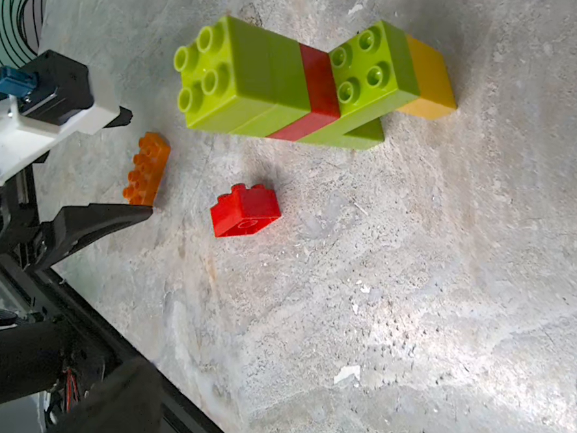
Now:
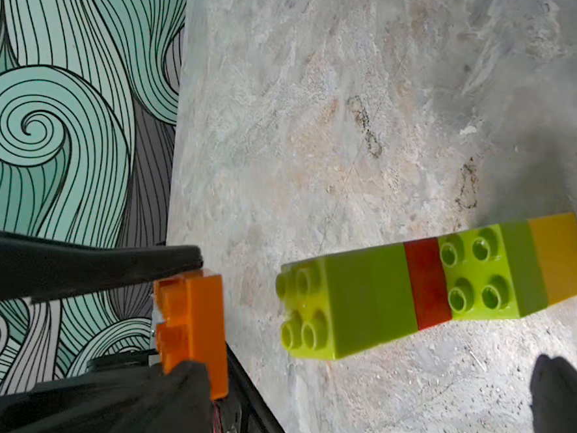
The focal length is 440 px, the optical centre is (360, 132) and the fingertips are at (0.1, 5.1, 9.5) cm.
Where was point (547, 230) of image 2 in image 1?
[420, 51]
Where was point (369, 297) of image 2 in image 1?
[268, 62]
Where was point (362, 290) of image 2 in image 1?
[262, 53]
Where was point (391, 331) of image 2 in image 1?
[284, 99]
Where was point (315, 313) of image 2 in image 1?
[218, 64]
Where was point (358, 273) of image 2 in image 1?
[258, 40]
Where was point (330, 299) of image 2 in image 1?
[232, 51]
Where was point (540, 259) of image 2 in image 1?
[414, 66]
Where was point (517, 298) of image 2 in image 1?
[396, 78]
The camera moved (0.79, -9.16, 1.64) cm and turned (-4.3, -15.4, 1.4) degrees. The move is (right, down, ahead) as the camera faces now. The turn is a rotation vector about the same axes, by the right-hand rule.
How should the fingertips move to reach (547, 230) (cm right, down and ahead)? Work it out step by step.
Same point in image 1: (420, 51)
Lens distortion: small
Corrected for the turn = (420, 51) rotated by (4.3, 15.4, -1.4) degrees = (548, 5)
Disparity in y = 5 - 230 = -225 px
Pixels from centre = 5 - 132 = -127 px
Depth = (focal length * move down - pixels from centre * move ahead) / disparity = (440 * (-9.16) - (-127) * 1.64) / (-225) = (-4030.4 - (-208.28)) / (-225) = -3822.12 / (-225) = 17.0 cm
Right of the camera ~ 7.2 cm
Down from the camera ~ 3.5 cm
From the fingertips = (right, down, depth) - fingertips = (7.2, 3.5, 17.0) - (0.1, 5.1, 9.5) = (7.1, -1.6, 7.5) cm
If I closed now, would that point be between the fingertips? no
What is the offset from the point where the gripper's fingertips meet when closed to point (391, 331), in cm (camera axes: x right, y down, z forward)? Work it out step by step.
Same point in image 1: (284, 99)
Lens distortion: small
Corrected for the turn = (284, 99) rotated by (4.3, 15.4, -1.4) degrees = (402, 66)
Disparity in y = 66 - 331 = -265 px
Pixels from centre = 66 - 132 = -66 px
Depth = (focal length * move down - pixels from centre * move ahead) / disparity = (440 * (-9.16) - (-66) * 1.64) / (-265) = (-4030.4 - (-108.24)) / (-265) = -3922.16 / (-265) = 14.8 cm
Right of the camera ~ 1.0 cm
Down from the camera ~ 6.2 cm
From the fingertips = (right, down, depth) - fingertips = (1.0, 6.2, 14.8) - (0.1, 5.1, 9.5) = (0.9, 1.1, 5.3) cm
If I closed now, would that point be between the fingertips? no
